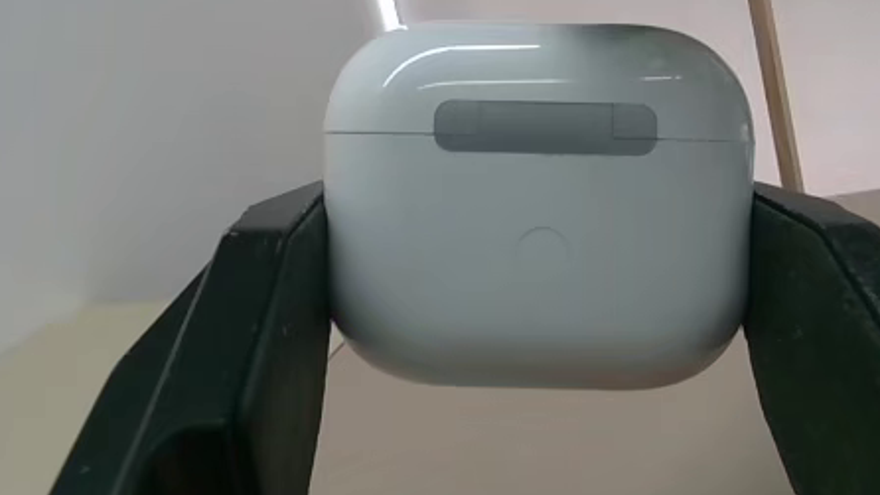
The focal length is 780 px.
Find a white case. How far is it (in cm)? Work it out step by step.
Pixel: (541, 184)
Edge pixels: (327, 203), (749, 208)
Size in pixels = √((749 − 327)² + (208 − 203)²) = 422 px
Physical size ≈ 4.8 cm
Distance = focal length × physical size ÷ size in pixels = 780 × 4.8 ÷ 422 = 8.9 cm
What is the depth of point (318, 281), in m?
0.088
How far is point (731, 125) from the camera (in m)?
0.085
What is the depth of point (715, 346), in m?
0.088
